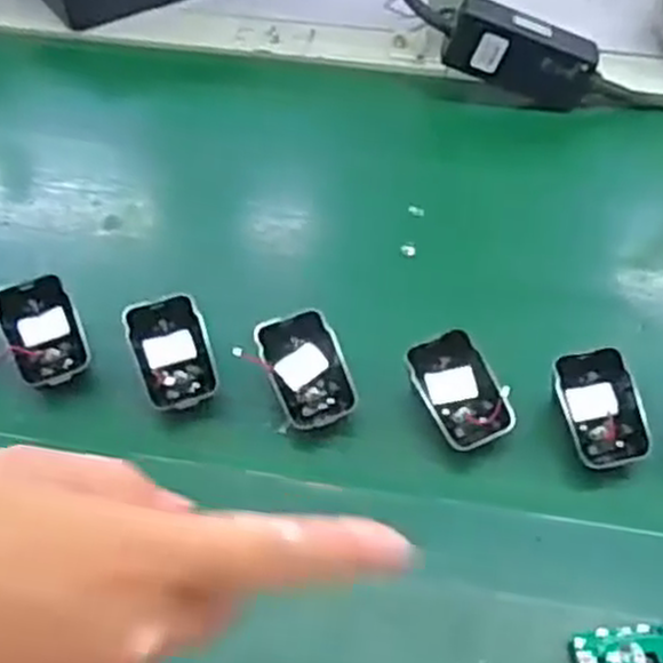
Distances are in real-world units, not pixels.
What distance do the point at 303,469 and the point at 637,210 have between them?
0.502m

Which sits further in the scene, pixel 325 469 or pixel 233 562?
pixel 325 469

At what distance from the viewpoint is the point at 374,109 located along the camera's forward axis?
0.868m

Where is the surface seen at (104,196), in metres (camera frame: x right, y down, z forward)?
(-0.168, -0.100, 0.661)

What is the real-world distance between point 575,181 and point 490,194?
8.7 centimetres

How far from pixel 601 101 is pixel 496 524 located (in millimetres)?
391

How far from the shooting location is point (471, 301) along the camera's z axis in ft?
3.143

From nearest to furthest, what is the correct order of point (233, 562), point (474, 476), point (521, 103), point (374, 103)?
point (233, 562) → point (474, 476) → point (521, 103) → point (374, 103)

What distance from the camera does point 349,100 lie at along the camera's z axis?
2.854 feet

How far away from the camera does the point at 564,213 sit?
2.873 ft

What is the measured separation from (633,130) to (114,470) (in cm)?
68.0

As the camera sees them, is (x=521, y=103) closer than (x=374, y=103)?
Yes

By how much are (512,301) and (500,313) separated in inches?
0.81

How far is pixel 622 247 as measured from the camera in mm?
865

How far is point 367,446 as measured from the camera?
20.76 inches

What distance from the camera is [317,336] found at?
1.723ft

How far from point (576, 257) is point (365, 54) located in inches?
12.18

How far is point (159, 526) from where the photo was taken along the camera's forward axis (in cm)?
24.2

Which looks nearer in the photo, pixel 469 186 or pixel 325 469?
pixel 325 469

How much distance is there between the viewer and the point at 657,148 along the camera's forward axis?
814 millimetres

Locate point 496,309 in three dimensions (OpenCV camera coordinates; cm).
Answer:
(18.4, -2.4, 95.0)

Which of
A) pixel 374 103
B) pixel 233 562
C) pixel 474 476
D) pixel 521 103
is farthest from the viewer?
pixel 374 103

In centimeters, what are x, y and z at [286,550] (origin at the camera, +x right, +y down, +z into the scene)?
(-1.3, 6.6, 25.7)
